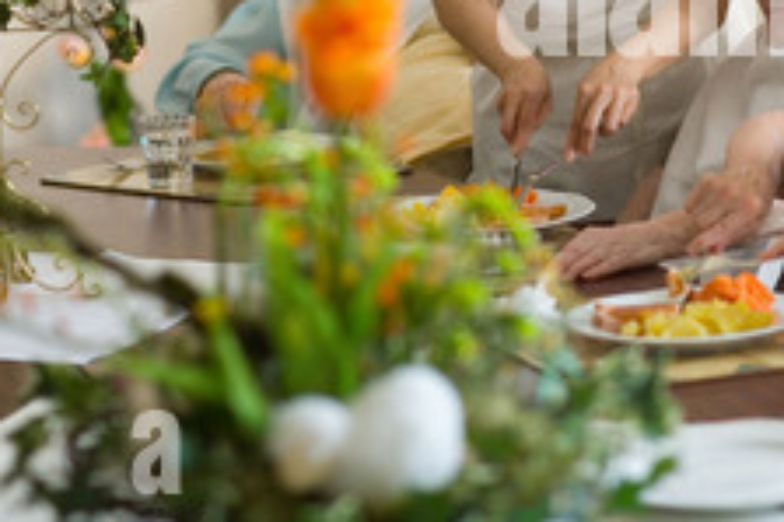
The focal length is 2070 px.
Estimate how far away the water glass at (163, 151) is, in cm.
307.6
